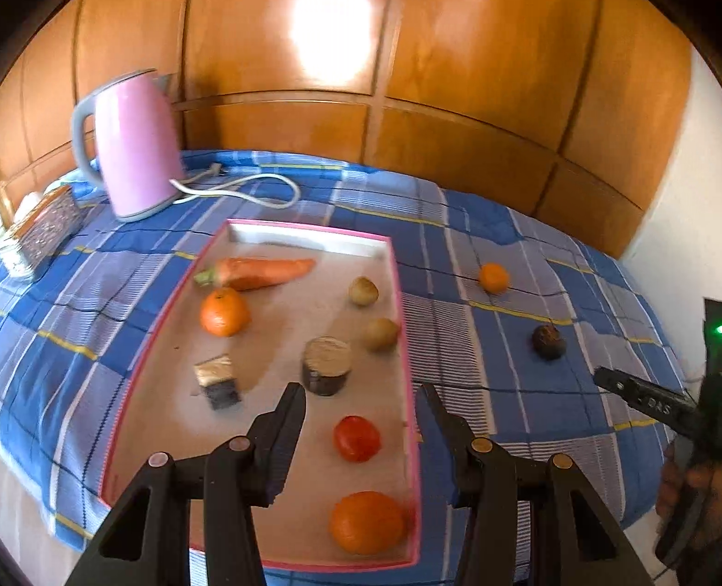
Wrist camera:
Query: Camera distance of the tray @ 400,344 (centimeters)? Just the number.
Result: 20.8
Query: Do you think point 387,501 or point 269,482 is closer to the camera?
Result: point 269,482
Query: Which is further off, point 568,355 or point 178,159?
Result: point 178,159
Query: Is the camera more than 26cm away from point 514,122? True or false?
Result: true
Query: Estimate the distance between the camera and point 309,512. In centimeters, please. Just the number.
Result: 12.8
Query: What is the depth value of point 182,422 (centimeters)? Just the number.
Result: 15.0
